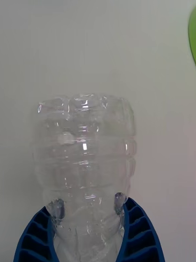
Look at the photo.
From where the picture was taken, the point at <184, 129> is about 23.5 centimetres away.
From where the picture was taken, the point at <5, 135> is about 14.5 centimetres away.
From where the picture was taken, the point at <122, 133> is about 18.6 centimetres away.
